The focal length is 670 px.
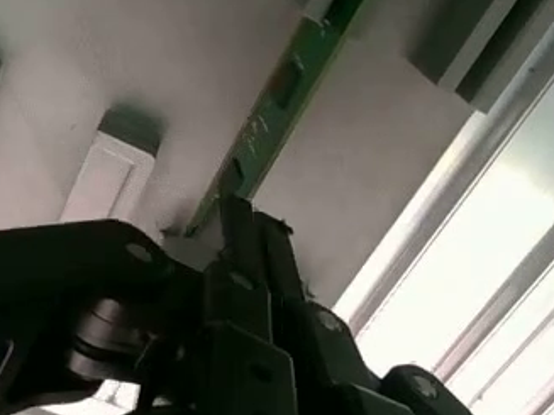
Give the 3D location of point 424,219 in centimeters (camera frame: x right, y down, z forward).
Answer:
(4.5, 0.4, 21.4)

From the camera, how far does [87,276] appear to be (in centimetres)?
10.3

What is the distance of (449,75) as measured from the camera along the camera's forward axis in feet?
0.547

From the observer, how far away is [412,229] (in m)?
0.216

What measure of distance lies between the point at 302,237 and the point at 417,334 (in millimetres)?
60

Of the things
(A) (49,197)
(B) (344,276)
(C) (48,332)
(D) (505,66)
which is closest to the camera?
(C) (48,332)

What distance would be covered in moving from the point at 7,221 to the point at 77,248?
99mm

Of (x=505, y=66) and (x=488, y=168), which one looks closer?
(x=505, y=66)

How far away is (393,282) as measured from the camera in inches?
8.80

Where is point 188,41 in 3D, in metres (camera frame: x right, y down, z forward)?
(-0.023, -0.043, 0.178)

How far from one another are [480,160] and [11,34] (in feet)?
0.448

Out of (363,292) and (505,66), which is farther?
(363,292)

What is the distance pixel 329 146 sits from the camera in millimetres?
194

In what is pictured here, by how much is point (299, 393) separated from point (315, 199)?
3.70 inches

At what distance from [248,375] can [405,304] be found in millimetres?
144

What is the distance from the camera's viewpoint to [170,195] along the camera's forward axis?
19.6cm

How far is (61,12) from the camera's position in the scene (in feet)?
0.564

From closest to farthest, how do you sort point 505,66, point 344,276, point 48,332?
point 48,332
point 505,66
point 344,276

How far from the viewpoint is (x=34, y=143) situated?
185 mm

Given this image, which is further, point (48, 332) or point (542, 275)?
point (542, 275)

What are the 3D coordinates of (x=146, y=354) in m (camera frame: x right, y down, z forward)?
(-0.023, 0.026, 0.115)

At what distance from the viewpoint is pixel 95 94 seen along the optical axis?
7.14 inches

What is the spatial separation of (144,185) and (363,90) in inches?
2.60
